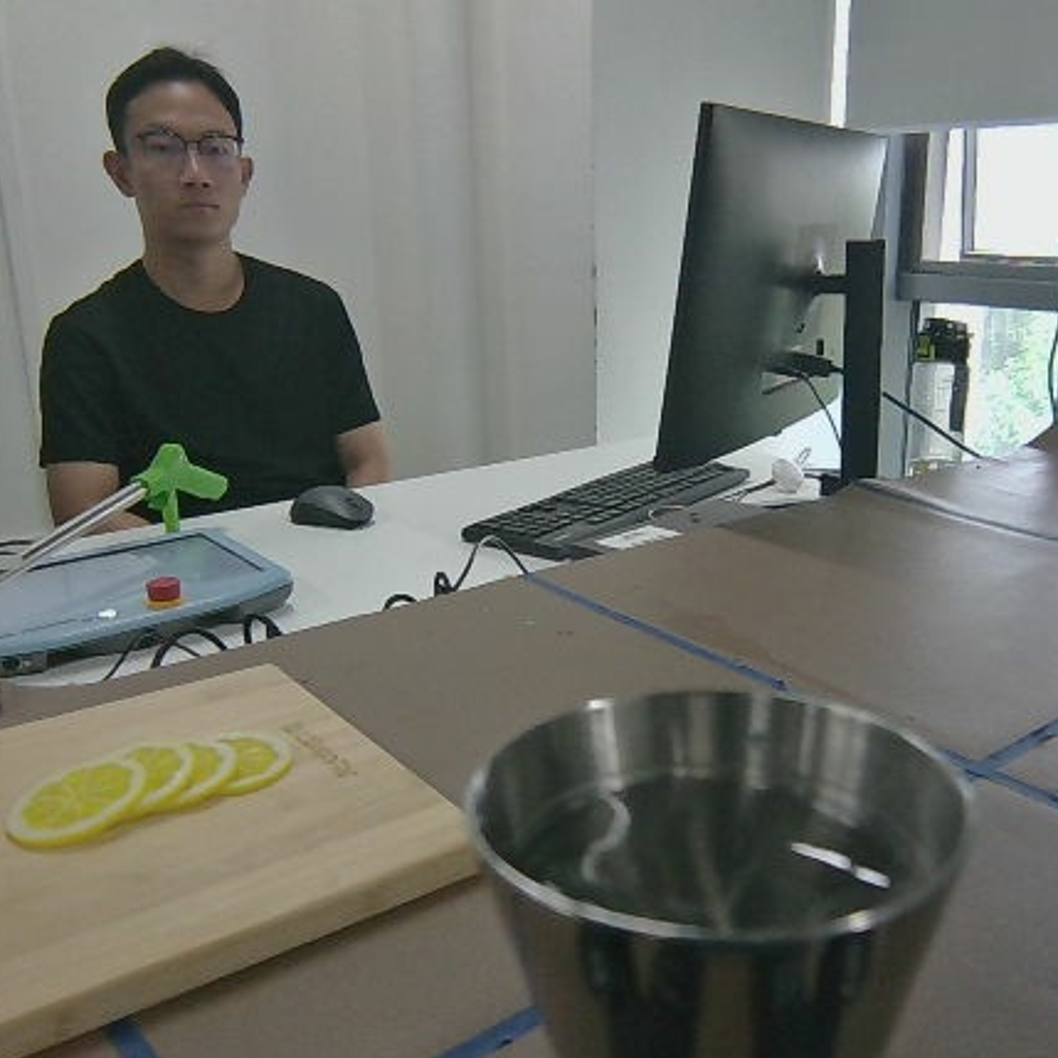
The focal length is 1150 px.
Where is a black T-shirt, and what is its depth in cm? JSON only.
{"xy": [255, 385], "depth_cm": 170.6}
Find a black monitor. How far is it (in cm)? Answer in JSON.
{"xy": [780, 183], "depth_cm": 108.0}
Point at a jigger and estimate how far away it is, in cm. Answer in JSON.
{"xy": [721, 866], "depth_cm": 17.4}
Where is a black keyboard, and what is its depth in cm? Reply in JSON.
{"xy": [551, 529], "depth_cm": 129.1}
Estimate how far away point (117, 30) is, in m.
2.330
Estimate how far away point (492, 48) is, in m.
2.474
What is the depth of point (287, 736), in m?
0.579
